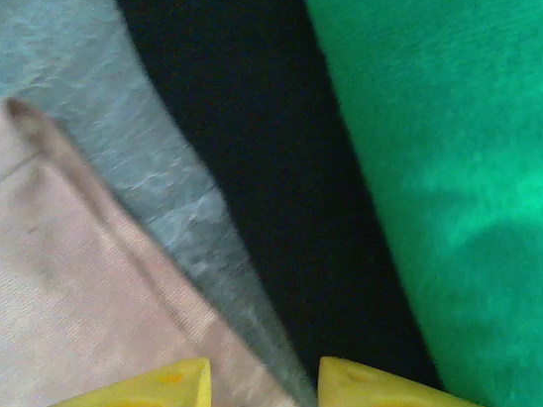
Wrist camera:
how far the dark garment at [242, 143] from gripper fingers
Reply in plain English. Approximately 59 mm.
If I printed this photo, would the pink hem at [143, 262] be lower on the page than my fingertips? No.
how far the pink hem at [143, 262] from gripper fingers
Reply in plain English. Approximately 43 mm.
